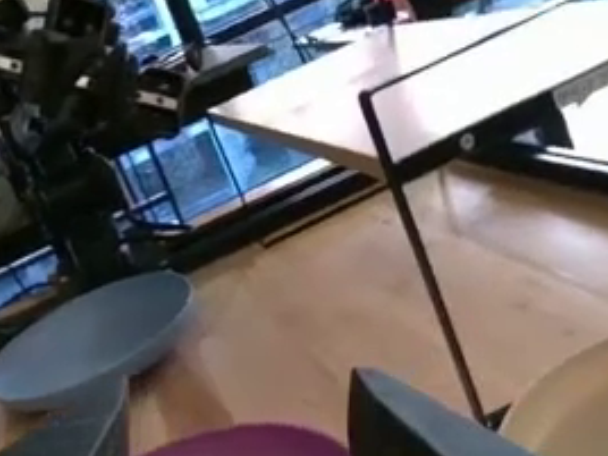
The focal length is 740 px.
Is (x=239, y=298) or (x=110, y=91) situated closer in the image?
(x=110, y=91)

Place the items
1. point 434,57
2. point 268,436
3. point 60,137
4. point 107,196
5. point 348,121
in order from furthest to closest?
point 107,196, point 60,137, point 434,57, point 348,121, point 268,436

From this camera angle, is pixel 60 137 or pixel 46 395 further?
pixel 60 137

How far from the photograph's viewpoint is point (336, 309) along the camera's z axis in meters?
0.567

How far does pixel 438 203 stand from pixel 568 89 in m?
0.342

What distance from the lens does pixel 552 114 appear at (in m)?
0.362

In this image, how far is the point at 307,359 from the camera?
0.512 m

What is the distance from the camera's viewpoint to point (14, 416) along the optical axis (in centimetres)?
57.7

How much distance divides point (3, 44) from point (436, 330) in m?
0.377

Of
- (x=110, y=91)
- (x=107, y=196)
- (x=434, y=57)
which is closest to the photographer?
(x=434, y=57)

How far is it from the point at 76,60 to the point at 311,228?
12.49 inches

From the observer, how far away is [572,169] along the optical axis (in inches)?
24.69

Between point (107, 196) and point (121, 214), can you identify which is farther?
point (121, 214)

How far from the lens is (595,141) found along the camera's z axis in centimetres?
65.2

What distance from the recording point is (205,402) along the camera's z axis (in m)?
0.499

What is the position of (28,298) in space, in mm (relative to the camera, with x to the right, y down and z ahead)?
(-313, 79, 795)

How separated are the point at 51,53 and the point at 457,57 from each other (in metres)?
0.284

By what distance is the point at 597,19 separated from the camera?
17.26 inches

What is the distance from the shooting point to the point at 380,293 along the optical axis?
568mm

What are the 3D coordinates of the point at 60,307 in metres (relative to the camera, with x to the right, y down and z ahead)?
(-0.244, 0.079, 0.706)

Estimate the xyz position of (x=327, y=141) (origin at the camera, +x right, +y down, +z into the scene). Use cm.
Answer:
(1.1, -4.7, 42.2)

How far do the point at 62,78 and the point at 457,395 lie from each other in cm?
34.3

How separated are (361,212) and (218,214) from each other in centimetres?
18.4
